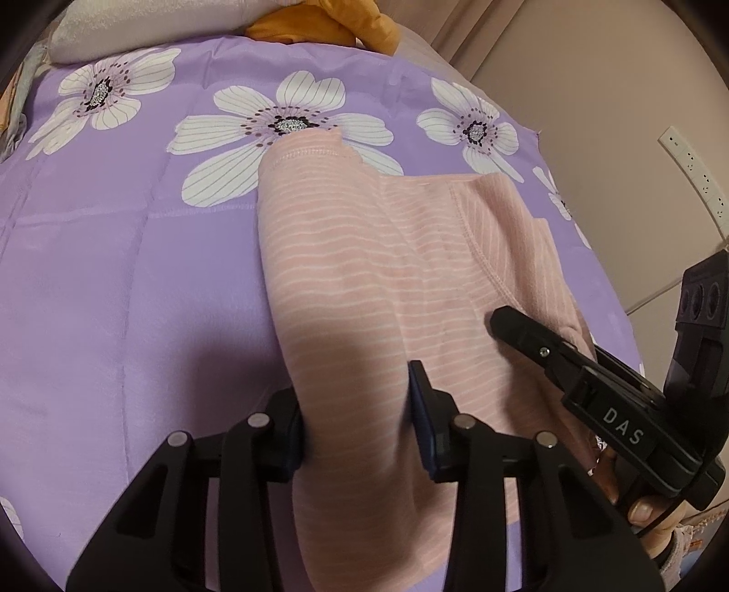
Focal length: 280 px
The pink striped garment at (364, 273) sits 11.9 centimeters from the camera.
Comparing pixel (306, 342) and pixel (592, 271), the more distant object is pixel (592, 271).
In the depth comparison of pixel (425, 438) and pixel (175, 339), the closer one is pixel (425, 438).
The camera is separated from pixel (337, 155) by 15.2 centimeters.
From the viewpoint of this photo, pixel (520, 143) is 44.9 centimeters away.
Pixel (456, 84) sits 36.7 centimeters from the camera.
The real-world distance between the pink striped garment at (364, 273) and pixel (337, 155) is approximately 8.3 centimeters.
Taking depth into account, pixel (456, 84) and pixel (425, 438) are 52.7 centimeters apart.
